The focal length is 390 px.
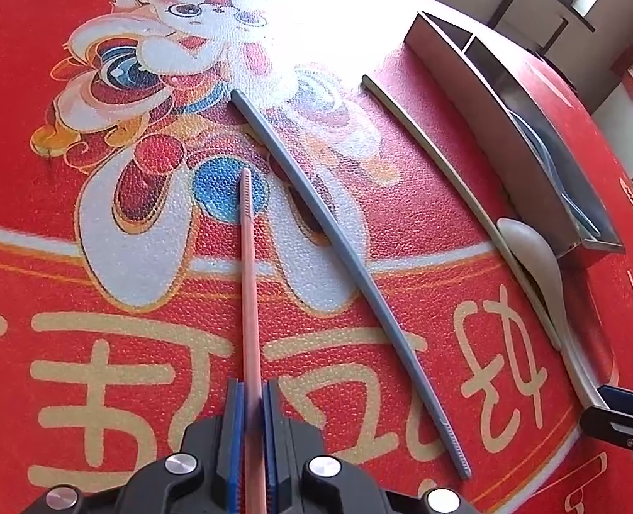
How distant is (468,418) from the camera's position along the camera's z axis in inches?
6.16

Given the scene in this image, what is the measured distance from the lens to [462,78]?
29.1cm

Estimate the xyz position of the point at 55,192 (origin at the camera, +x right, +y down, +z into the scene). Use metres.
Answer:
(-0.109, -0.030, 0.137)

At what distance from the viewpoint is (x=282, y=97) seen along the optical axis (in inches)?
8.71

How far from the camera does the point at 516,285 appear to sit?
21.6 centimetres

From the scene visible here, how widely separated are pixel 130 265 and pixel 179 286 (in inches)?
0.83

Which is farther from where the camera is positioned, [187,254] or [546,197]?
[546,197]

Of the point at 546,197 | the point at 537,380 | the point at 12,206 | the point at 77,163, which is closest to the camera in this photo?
the point at 12,206

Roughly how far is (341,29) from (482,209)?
0.213m

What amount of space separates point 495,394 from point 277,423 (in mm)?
128

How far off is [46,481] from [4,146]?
15.4cm

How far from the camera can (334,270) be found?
0.168 m

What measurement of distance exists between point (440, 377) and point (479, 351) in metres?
0.031

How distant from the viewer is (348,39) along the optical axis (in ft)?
1.005

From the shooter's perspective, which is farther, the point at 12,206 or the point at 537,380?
the point at 537,380

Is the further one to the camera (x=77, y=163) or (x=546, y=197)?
(x=546, y=197)

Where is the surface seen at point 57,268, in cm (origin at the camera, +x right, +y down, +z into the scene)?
(-9.6, 0.3, 12.2)

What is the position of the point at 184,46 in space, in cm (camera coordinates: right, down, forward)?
(-8.1, -14.3, 22.1)

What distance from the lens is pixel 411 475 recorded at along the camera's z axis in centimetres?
13.4

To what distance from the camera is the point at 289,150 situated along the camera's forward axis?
0.648 feet

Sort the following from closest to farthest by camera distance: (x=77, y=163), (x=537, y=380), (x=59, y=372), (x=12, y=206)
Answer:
(x=59, y=372) < (x=12, y=206) < (x=77, y=163) < (x=537, y=380)

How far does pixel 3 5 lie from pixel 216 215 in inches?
11.84

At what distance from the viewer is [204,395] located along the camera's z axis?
0.121 m
